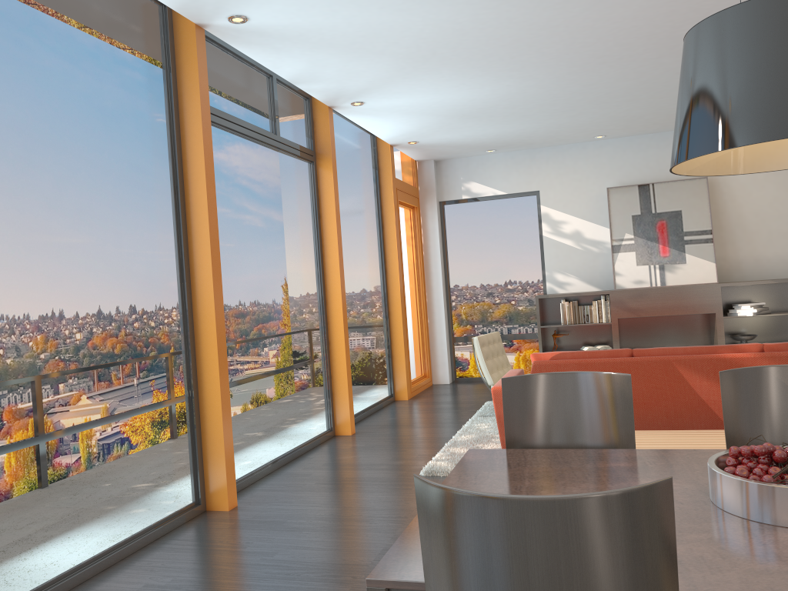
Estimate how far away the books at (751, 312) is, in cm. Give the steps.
Opposite edges: (727, 313), (770, 311)
True size ≈ 50.2 cm
Apparent size = √((770 - 727)² + (313 - 311)²) = 43 px
Focal length ≈ 680 px
Depth = focal length · true size / apparent size = 680 · 50.2 / 43 = 793.9 cm
